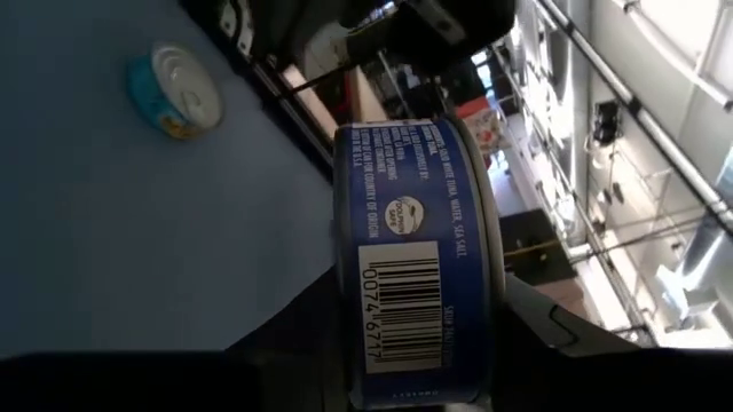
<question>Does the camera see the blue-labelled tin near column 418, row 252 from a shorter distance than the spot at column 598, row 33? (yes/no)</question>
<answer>Yes</answer>
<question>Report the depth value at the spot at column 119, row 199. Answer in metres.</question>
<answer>The spot at column 119, row 199 sits about 0.273 metres away.</answer>
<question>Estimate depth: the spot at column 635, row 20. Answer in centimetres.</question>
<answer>Close to 331.6 centimetres.</answer>
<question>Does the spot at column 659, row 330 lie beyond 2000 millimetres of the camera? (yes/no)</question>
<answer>Yes</answer>
